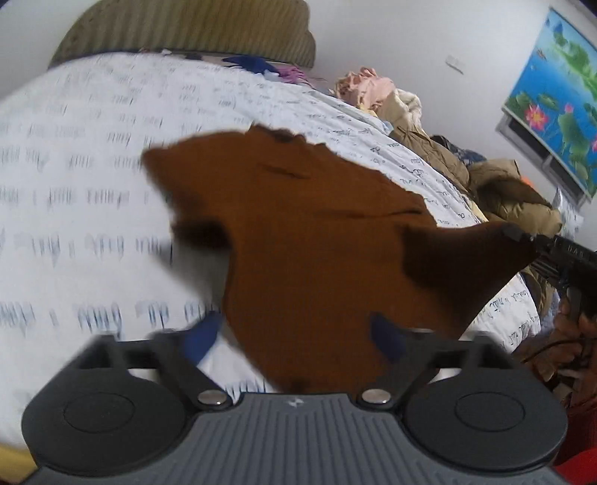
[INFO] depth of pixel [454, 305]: 28.5 cm
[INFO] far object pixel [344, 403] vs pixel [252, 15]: pixel [252, 15]
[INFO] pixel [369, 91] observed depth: 114.7 cm
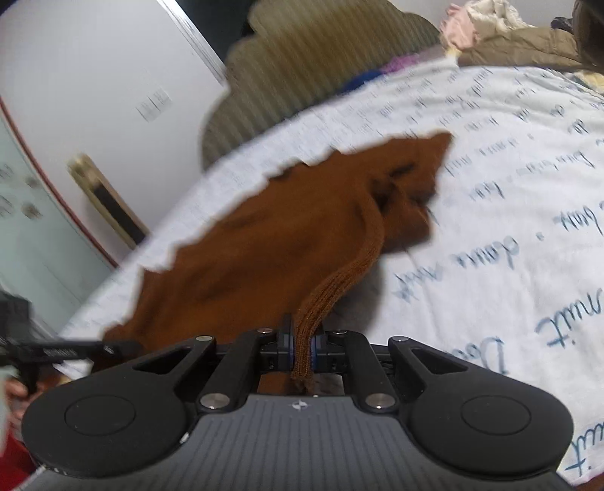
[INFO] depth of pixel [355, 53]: 142.9 cm
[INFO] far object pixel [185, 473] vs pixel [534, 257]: pixel [534, 257]
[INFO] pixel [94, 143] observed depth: 115.6 cm
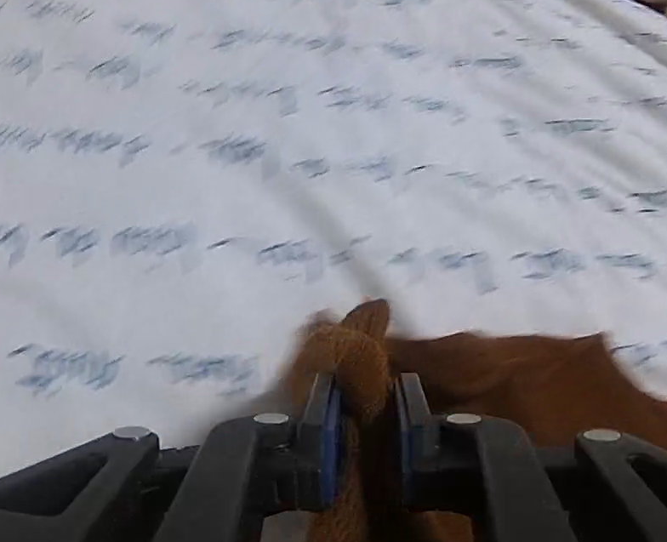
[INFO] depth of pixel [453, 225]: 35.8 cm
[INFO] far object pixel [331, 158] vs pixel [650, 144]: pixel [650, 144]
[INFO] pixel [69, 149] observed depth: 31.4 cm
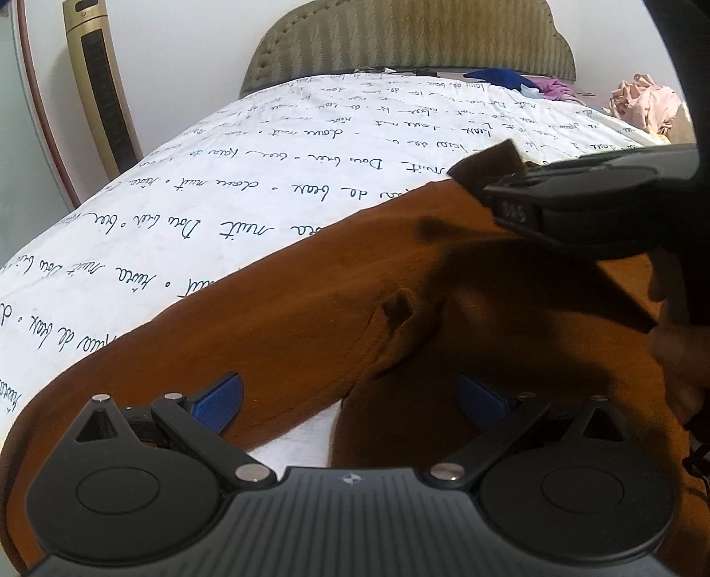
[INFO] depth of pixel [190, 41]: 76.8 cm
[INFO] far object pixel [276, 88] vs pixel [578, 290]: pixel [276, 88]
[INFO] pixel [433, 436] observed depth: 13.4 cm
